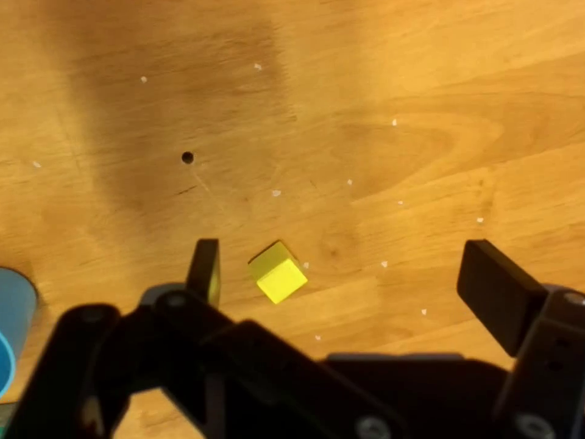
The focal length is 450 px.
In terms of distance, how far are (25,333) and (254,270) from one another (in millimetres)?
173

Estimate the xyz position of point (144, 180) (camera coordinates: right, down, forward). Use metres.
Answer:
(-0.114, -0.030, 0.337)

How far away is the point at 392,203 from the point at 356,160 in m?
0.05

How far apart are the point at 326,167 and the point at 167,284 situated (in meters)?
0.16

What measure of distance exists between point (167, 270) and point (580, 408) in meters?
0.32

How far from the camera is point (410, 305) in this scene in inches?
16.59

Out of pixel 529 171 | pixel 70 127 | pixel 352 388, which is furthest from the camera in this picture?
pixel 529 171

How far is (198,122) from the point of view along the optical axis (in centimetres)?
33.2

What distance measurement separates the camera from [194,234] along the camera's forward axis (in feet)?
1.18

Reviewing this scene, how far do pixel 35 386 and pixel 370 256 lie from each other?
33.7 cm

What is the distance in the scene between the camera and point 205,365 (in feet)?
0.31

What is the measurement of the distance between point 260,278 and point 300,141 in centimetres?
11.4

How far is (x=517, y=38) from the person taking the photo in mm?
365

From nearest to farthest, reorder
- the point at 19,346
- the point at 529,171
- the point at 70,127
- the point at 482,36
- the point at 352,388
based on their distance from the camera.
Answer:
the point at 352,388
the point at 19,346
the point at 70,127
the point at 482,36
the point at 529,171

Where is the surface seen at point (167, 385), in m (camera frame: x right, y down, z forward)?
(-0.032, 0.043, 0.113)

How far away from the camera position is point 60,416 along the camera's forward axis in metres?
0.07

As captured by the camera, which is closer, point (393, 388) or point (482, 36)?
point (393, 388)

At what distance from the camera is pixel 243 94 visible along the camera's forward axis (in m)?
0.33

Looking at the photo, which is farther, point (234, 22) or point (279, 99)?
point (279, 99)

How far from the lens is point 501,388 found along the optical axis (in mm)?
82

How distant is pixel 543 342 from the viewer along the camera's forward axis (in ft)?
0.31

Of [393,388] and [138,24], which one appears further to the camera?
[138,24]

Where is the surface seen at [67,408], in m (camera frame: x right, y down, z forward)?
(-0.039, 0.033, 0.076)
